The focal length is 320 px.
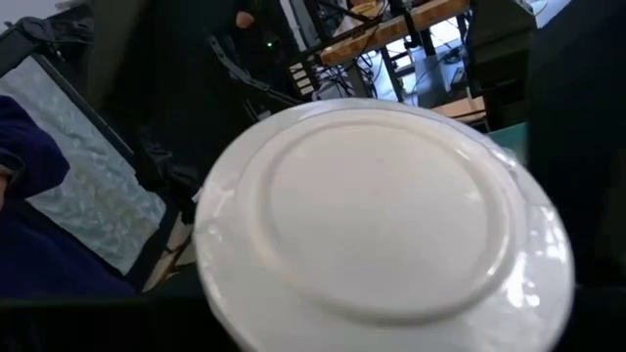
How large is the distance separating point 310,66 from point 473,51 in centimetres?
131.0

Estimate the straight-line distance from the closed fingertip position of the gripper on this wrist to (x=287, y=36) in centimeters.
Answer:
163.0

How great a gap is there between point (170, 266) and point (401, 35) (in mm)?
2126

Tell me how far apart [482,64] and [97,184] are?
241.4cm

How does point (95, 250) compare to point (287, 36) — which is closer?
point (287, 36)

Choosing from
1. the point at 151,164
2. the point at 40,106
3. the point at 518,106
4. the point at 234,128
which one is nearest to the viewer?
the point at 518,106

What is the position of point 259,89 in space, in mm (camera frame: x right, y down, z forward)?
(-73, -122, 459)

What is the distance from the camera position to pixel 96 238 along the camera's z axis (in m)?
1.954

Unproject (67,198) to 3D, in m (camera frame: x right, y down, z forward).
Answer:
(-1.464, 0.148, 1.904)

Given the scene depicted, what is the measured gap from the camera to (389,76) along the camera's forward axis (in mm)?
2469

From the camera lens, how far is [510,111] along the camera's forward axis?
0.407 metres

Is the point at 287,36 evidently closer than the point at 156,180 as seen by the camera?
No

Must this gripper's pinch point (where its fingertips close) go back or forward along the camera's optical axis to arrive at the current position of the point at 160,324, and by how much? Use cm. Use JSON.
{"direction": "back", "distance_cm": 7.2}

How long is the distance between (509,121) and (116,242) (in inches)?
90.43

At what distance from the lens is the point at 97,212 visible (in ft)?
6.687

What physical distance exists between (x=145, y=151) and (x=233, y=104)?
23.3 cm

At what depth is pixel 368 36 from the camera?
1364 mm

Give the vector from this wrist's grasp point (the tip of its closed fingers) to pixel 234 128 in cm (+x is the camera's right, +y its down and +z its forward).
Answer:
(-13.2, -9.2, 40.4)

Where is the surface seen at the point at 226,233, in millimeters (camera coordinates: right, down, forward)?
(-11, 8, 42)

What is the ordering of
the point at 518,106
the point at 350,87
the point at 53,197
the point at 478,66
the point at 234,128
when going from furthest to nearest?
the point at 53,197, the point at 350,87, the point at 234,128, the point at 518,106, the point at 478,66

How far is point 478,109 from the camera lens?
0.536 meters

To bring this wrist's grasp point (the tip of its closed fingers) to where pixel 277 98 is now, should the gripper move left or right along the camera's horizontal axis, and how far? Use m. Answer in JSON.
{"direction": "left", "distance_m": 0.058}

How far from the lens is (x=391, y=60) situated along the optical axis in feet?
8.313

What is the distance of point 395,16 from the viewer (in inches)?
52.92

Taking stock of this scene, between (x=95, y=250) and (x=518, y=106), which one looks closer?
(x=518, y=106)

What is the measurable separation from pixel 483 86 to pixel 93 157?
2.498m

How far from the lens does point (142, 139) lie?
0.598 m
